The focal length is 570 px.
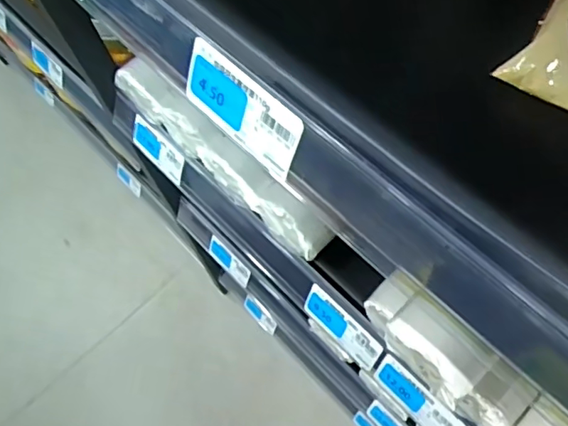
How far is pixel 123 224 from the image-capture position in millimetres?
1199

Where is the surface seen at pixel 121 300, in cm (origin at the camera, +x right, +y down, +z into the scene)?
(-34.2, 18.4, 124.1)

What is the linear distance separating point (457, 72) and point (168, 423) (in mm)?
1052

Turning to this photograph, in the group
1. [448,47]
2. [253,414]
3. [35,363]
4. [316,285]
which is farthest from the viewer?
[35,363]

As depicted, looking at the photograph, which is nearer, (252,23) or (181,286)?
(252,23)

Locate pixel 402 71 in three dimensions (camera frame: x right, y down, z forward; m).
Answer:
(0.059, -0.071, 0.279)

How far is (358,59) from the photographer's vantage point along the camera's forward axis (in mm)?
284

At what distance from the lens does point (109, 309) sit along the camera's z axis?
1.247 m

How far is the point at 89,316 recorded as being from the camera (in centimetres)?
125.5

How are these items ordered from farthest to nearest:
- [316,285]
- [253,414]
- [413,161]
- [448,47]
[253,414] → [316,285] → [448,47] → [413,161]

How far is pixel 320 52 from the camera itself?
0.285 m

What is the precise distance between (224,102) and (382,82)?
0.082 metres

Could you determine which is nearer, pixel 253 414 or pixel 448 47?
pixel 448 47

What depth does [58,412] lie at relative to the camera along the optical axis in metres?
1.138

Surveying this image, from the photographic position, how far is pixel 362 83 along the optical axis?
272 millimetres

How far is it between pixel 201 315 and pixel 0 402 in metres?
0.469

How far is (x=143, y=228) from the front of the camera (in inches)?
46.48

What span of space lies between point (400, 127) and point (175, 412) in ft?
3.409

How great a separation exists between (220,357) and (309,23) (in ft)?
3.083

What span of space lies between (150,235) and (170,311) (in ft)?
0.524

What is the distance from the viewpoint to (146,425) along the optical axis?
1.161 meters

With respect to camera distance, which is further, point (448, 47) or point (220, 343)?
point (220, 343)

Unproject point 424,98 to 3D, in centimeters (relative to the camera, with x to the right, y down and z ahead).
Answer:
(6.8, -5.5, 26.7)
